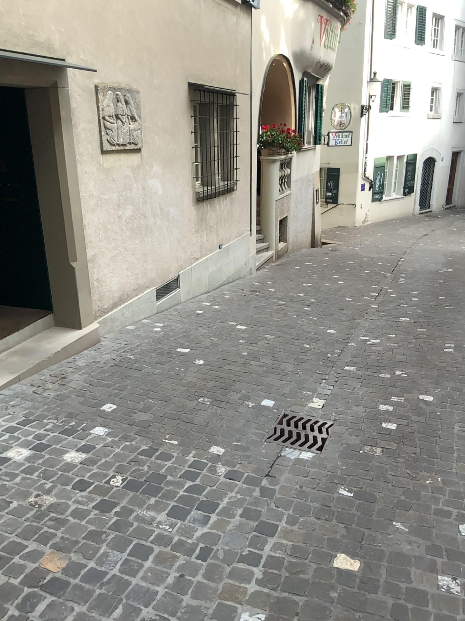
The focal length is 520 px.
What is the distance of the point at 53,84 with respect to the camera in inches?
164

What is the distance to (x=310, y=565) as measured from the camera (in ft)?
7.16

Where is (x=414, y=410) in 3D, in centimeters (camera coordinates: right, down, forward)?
(134, 78, 378)

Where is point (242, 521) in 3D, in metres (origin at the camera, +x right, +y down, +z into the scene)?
(0.05, 1.04, 2.47)

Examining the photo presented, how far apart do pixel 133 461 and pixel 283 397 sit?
1.44 meters

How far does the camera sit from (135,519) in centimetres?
243

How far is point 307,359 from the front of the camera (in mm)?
4875

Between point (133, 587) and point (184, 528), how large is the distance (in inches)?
15.8

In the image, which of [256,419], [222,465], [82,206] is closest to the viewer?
[222,465]

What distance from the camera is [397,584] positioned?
208 cm

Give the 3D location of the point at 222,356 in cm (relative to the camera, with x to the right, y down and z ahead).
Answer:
(-8, 49, 482)

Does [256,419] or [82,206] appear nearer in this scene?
[256,419]

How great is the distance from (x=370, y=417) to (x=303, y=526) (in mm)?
1421

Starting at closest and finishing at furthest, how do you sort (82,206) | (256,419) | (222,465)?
(222,465) → (256,419) → (82,206)

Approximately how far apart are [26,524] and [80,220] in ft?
9.99

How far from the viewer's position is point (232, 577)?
2.11 metres

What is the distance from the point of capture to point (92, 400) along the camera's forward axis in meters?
3.72

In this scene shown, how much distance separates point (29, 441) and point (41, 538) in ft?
3.06

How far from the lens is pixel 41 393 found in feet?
12.4

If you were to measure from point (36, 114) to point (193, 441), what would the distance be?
120 inches

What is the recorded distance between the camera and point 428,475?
2.90 meters
